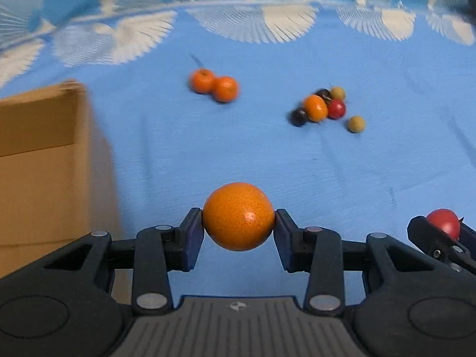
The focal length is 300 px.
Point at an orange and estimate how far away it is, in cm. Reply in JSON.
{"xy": [238, 214], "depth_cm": 13.2}
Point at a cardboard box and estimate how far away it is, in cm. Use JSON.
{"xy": [22, 177], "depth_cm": 31.1}
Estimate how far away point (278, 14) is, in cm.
57.3
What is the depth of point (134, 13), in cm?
52.7
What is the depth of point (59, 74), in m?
0.45
